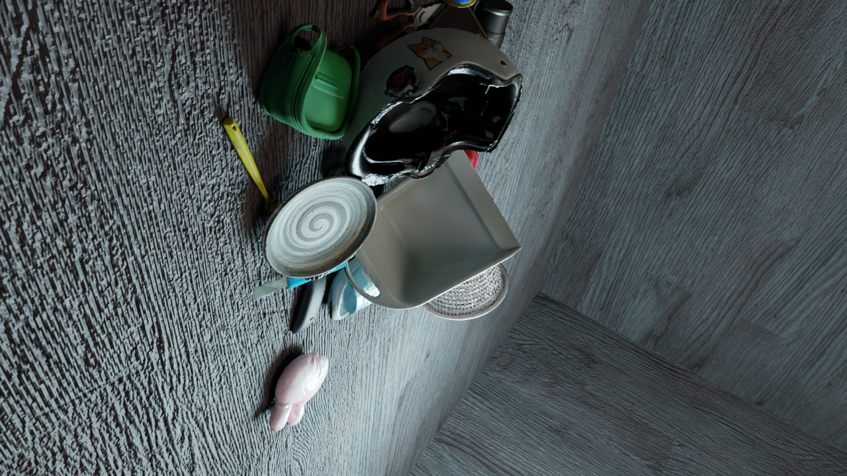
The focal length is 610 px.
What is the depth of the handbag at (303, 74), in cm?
72.5
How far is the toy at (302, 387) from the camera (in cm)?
112.4
